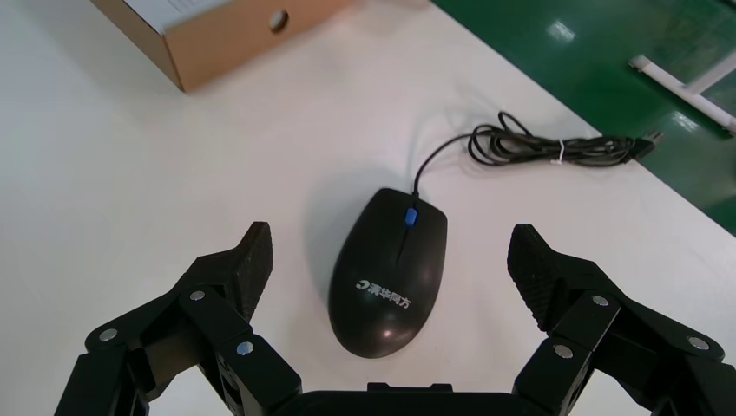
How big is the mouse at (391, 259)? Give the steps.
True size ≈ 9.8 cm
Opposite edges: (364, 357), (410, 194)
Size in pixels = √((410 - 364)² + (357 - 194)²) = 169 px
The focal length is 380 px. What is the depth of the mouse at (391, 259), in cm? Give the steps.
Depth = focal length · true size / size in pixels = 380 · 9.8 / 169 = 22.0 cm
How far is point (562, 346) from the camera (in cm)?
8.2
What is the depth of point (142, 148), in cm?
23.0
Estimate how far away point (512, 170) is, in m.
0.293
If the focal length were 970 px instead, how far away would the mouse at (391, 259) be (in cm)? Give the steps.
Depth = focal length · true size / size in pixels = 970 · 9.8 / 169 = 56.2 cm
